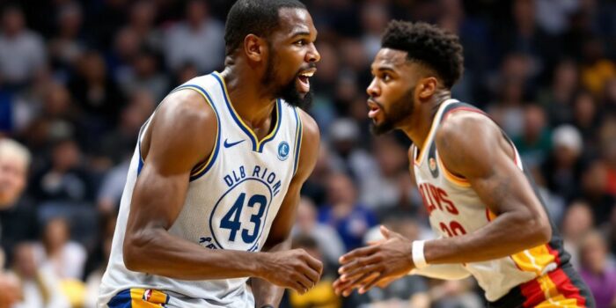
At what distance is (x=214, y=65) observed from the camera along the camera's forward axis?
74.4ft

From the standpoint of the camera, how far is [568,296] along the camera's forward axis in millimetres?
8968

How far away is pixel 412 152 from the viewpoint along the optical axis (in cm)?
1001

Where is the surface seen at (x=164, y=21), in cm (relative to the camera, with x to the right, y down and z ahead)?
(-202, -186, 2424)

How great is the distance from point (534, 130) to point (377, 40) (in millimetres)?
2825

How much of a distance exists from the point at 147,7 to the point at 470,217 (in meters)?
14.9

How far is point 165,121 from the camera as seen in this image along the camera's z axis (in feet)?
25.8

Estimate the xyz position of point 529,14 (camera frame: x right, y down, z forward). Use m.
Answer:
(3.23, -2.03, 25.15)

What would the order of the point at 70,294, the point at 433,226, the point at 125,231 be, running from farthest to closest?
the point at 70,294, the point at 433,226, the point at 125,231

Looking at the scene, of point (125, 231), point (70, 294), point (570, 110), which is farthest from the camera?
point (570, 110)

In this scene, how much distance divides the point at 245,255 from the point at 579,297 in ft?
6.86

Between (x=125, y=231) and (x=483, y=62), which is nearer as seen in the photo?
(x=125, y=231)

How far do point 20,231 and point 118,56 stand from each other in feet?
19.0

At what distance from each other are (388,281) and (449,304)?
6.96 metres

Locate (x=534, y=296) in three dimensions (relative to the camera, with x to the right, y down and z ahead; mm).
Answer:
(1182, 741, 8997)

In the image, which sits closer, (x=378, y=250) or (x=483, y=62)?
(x=378, y=250)

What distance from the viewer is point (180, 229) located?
8.30m

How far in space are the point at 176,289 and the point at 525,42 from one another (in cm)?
1713

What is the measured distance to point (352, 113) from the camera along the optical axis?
21521 millimetres

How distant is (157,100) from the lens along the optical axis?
21.6 meters

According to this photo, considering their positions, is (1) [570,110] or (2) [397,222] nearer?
(2) [397,222]

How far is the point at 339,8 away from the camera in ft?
79.7

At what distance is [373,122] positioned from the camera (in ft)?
33.2
